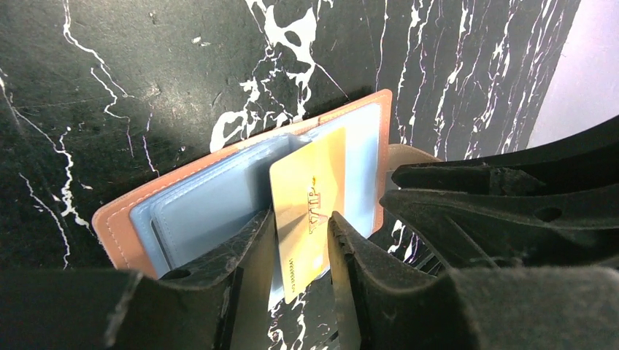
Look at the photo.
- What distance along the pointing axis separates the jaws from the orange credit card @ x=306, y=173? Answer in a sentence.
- Moving straight along its axis, the tool tip reaches the level of the orange credit card @ x=306, y=173 after 1.4cm.
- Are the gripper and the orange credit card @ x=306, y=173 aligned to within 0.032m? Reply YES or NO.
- YES
